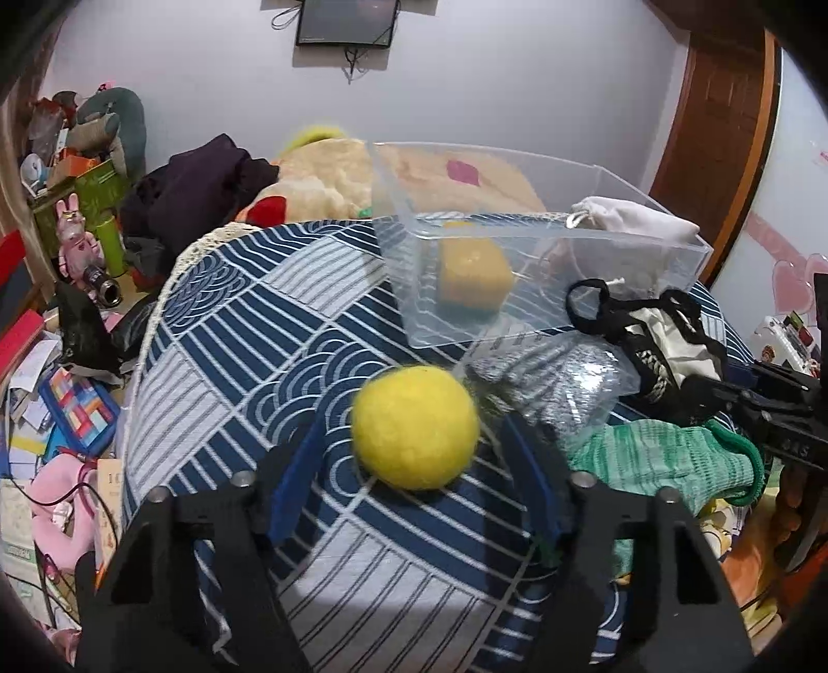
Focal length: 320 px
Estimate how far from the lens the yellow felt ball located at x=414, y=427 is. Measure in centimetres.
10.2 cm or so.
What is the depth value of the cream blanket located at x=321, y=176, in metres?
Approximately 0.595 m.
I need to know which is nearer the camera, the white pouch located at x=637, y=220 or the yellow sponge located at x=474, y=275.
The yellow sponge is nearer the lens.
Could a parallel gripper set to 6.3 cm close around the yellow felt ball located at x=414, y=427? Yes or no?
Yes.
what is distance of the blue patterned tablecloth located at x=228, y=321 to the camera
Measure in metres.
Around 0.177 m.
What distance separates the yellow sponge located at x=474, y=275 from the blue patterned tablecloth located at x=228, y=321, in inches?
Best guess: 5.9 in.
